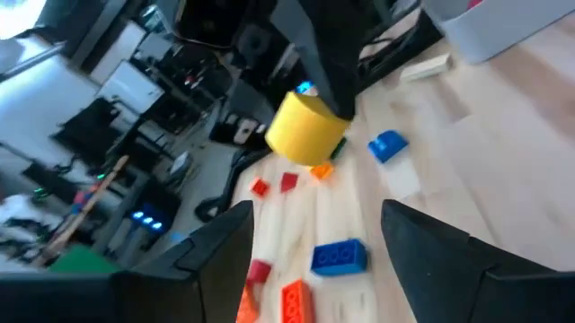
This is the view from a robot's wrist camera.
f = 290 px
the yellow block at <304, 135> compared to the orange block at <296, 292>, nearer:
the yellow block
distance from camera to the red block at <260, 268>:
42.7 centimetres
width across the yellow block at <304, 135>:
3.4 centimetres
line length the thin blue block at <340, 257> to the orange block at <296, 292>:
6.9 centimetres
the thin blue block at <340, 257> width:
3.6 centimetres
